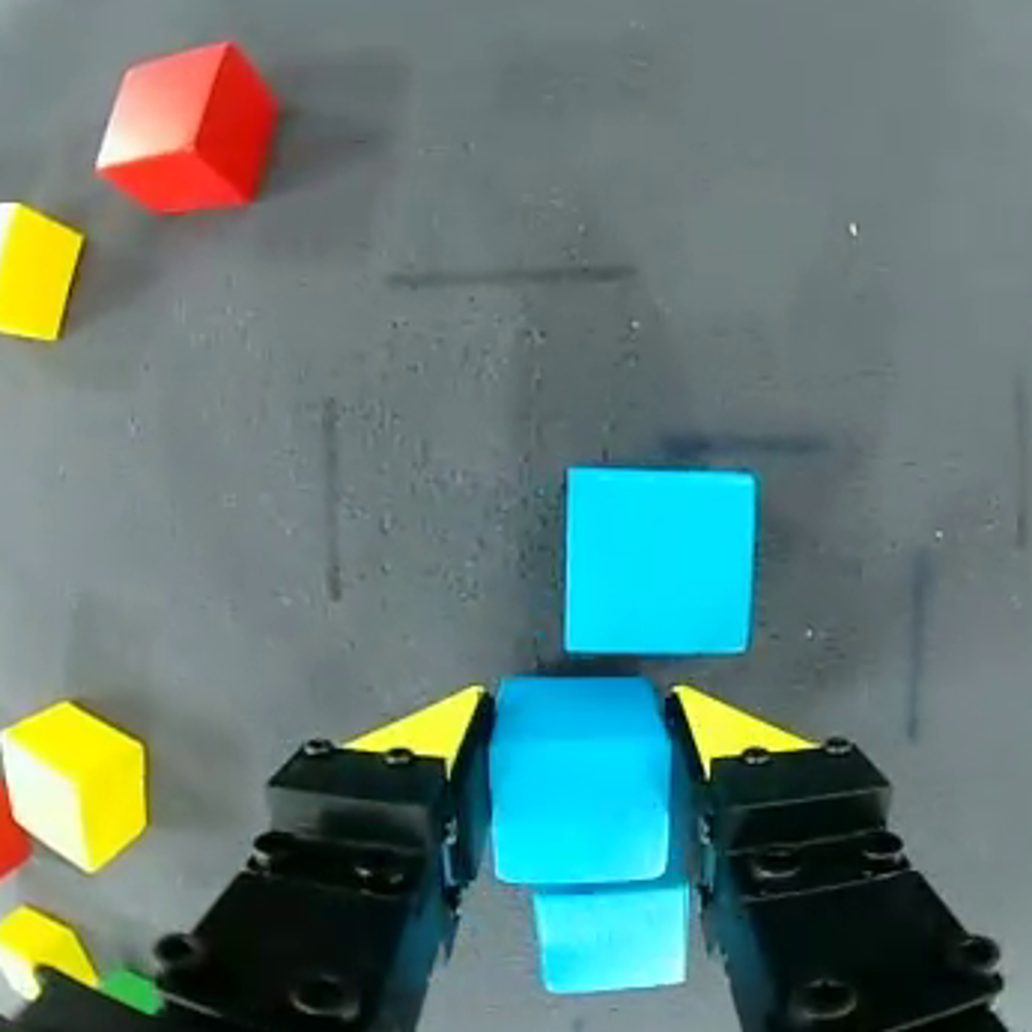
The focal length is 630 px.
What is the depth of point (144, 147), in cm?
9.5
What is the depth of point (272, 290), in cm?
12.5
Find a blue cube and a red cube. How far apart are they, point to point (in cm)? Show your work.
Blue cube: pixel (657, 577), depth ≈ 9.9 cm
Red cube: pixel (195, 114), depth ≈ 9.6 cm
Difference in the image plane ≈ 13.1 cm
Depth difference = 9.9 - 9.6 = 0.3 cm
Total distance = sqrt(difference in the image plane^2 + depth difference^2) = sqrt(13.1^2 + 0.3^2) = 13.1 cm
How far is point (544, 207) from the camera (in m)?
0.128
